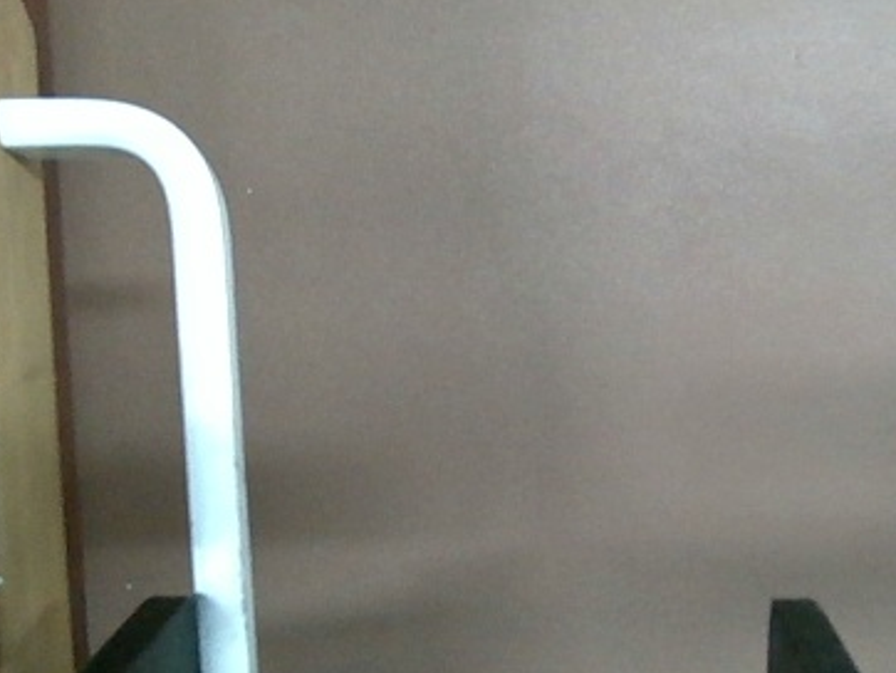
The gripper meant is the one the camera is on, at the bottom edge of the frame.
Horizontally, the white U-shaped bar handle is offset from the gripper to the left.
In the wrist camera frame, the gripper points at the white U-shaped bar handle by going up.
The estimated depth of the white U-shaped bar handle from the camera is 14 cm.
